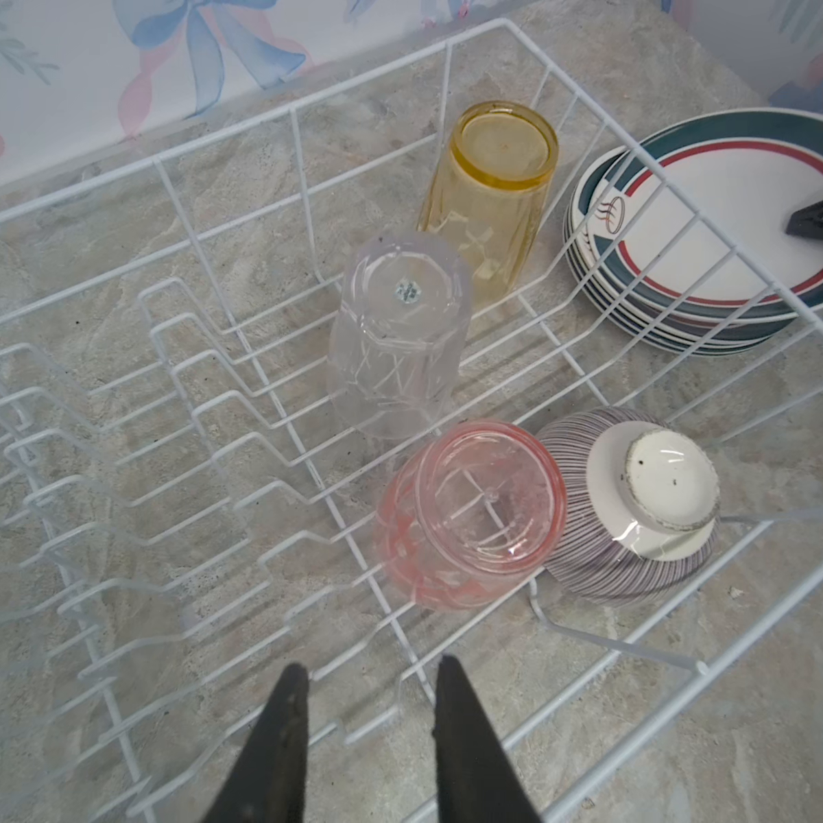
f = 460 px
How far across, left or right, is the pink tumbler at (471, 513) from the jaws?
[A] right: 4.7 cm [B] left: 4.7 cm
A
Going 6 cm along the direction the fingers point: short of the bowl at (636, 506) still?
[A] No [B] Yes
B
Is the pink tumbler at (471, 513) still farther away than 20 cm along the line the tool tip is pointing?
[A] No [B] Yes
A
Advance the TCP 50 cm along its approach direction: would it remain short of the dish rack at (143, 457)?
[A] No [B] Yes
A
